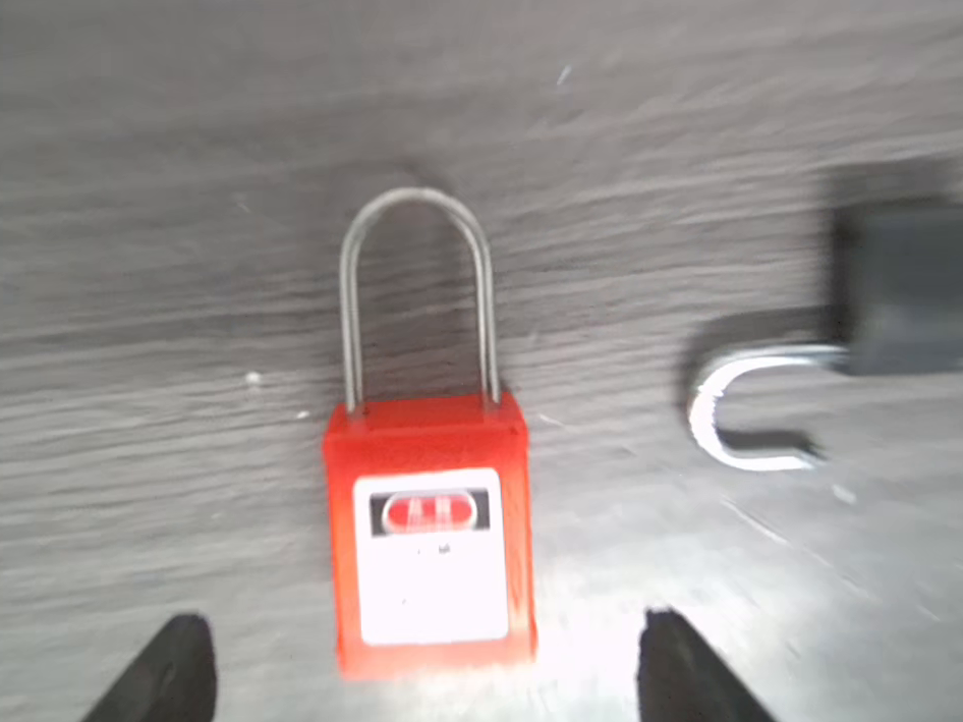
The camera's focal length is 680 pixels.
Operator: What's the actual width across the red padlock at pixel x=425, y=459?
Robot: ~37 mm
